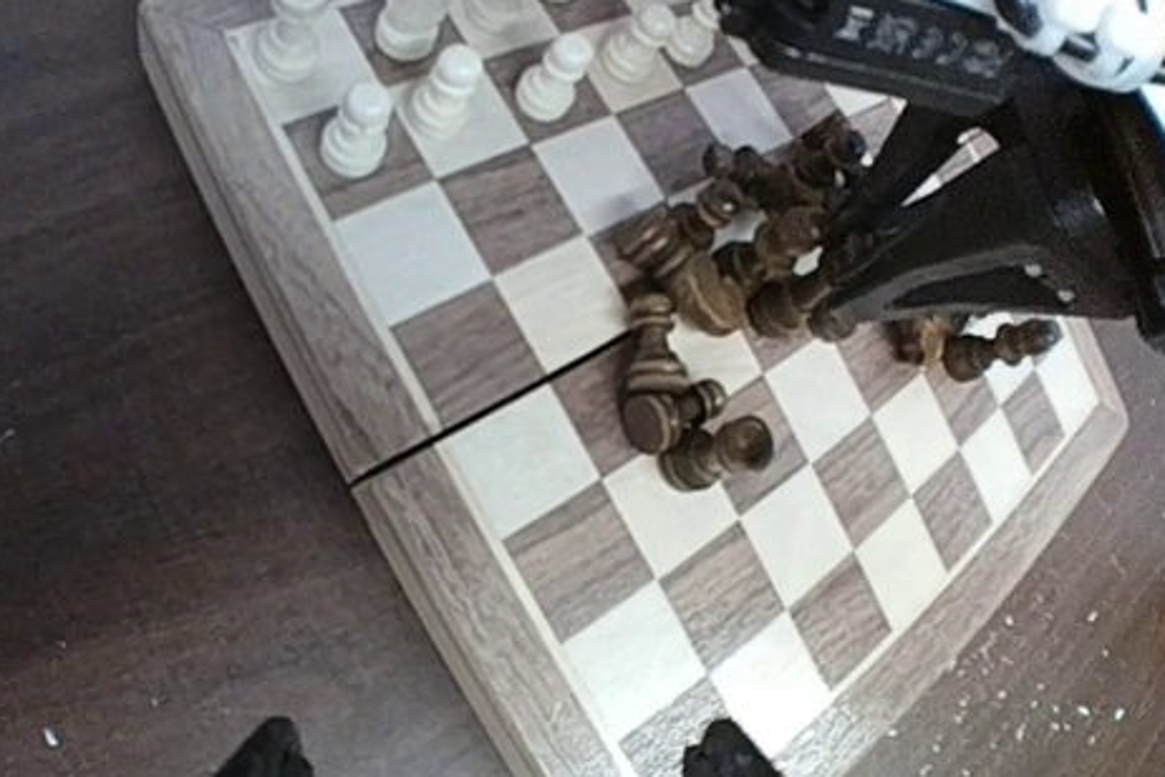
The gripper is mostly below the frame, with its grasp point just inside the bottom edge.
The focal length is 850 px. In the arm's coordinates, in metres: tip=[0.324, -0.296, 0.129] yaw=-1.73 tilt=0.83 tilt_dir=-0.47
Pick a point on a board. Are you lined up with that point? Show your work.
Board: at (606, 611)
Going straight down, the gripper lands at: (351, 689)
Gap right in the image: about 0.057 m
Gap up in the image: about 0.020 m
Image right, in the arm's axes = (cos(yaw), sin(yaw)) = (cos(-1.73), sin(-1.73)) = (-0.159, -0.987)
Image up, in the arm's axes = (-sin(yaw), cos(yaw)) = (0.987, -0.159)
Move = gap right * image right + gap up * image up = 0.057 * (-0.159, -0.987) + 0.020 * (0.987, -0.159) = (0.011, -0.059) m
Goal = tip + move = (0.324, -0.296) + (0.011, -0.059) = (0.335, -0.355) m
Length of the move = sqrt(0.011^2 + (-0.059)^2) = 0.060 m
Lined up (within 0.02 m)? 0.060 >= 0.02, so no
